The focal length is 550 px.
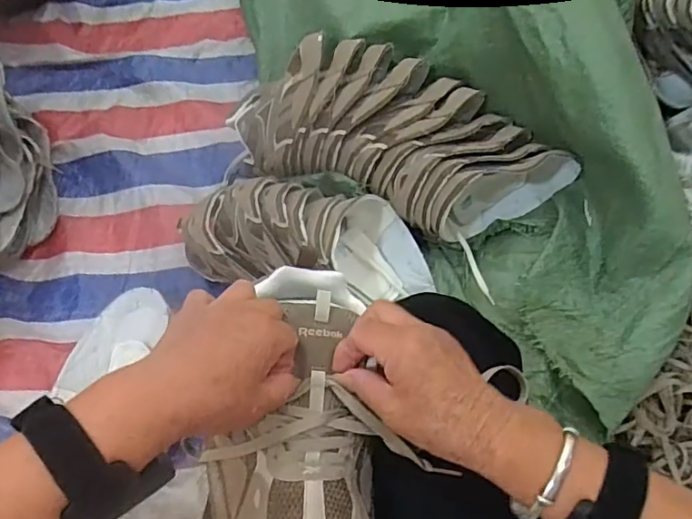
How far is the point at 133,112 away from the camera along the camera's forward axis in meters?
1.035

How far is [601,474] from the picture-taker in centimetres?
29.9

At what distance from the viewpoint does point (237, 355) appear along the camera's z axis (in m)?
0.323

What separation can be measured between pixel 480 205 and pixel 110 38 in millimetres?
826

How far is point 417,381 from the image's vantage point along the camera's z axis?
1.079ft

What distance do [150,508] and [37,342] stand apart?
1.004 feet

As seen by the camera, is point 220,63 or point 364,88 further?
point 220,63

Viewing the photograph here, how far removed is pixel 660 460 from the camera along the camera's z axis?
0.712 meters

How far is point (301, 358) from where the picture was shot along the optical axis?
39.3 centimetres

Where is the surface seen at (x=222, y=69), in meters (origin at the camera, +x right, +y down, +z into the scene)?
(-0.243, -0.376, 1.080)

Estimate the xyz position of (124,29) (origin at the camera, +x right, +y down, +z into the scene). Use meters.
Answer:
(-0.460, -0.479, 1.137)

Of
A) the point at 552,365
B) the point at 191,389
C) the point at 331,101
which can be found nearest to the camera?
the point at 191,389

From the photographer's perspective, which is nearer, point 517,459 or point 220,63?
point 517,459

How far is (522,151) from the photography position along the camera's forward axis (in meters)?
0.820

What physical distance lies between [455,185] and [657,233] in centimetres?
26.3

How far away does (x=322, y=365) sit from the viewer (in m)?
0.392

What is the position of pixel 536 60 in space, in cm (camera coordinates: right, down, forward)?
(25.6, -26.8, 73.5)

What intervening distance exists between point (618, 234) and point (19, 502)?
72.8cm

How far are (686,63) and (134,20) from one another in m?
1.034

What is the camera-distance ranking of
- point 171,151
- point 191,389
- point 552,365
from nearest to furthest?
1. point 191,389
2. point 552,365
3. point 171,151

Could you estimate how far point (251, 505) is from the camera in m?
0.376

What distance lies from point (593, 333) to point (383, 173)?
370mm

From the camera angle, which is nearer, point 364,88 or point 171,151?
point 364,88
